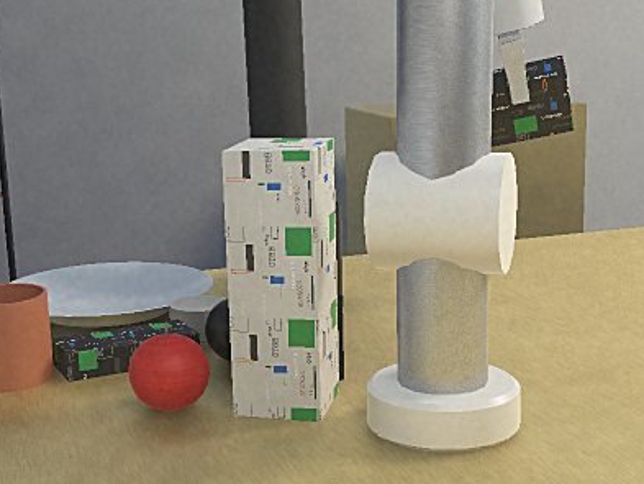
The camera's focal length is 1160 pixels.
the mug seen at (5, 337) observed depth ... 93.6 cm
depth to the box seen at (539, 107) ... 115.7 cm
closer to viewer the plate seen at (115, 291) vs the point at (166, 396) ... the point at (166, 396)
